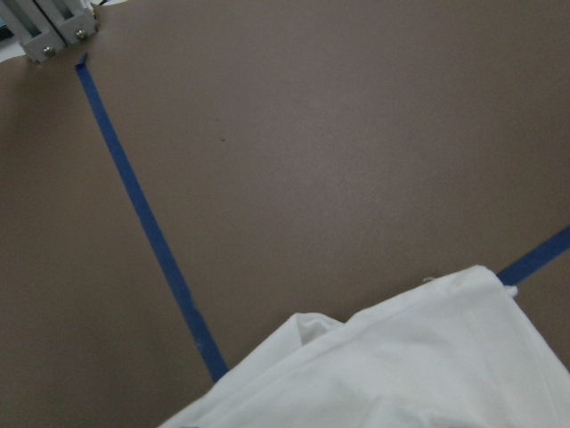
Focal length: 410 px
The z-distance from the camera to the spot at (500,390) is 19.8 cm.
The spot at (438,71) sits 30.1 cm from the camera.
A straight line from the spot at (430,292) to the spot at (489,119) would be 13.0 cm long.
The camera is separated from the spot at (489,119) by 27.5 cm.
